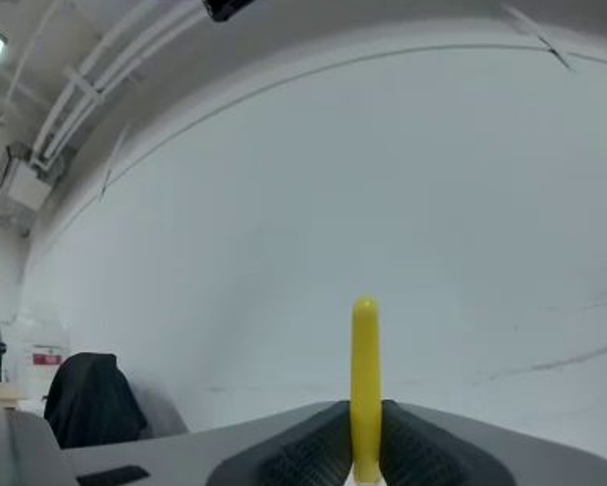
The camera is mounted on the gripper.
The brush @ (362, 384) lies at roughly 8.5 centimeters from the camera.
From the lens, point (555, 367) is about 24.4 centimeters away.
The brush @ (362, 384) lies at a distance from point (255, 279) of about 54.8 centimeters.
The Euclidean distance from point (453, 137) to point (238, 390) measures 84.8 centimeters.
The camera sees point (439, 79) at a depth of 65.7 centimeters.
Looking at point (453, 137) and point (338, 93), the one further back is point (338, 93).
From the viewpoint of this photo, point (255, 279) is 61.2 centimeters away.
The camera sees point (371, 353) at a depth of 8.8 centimeters.
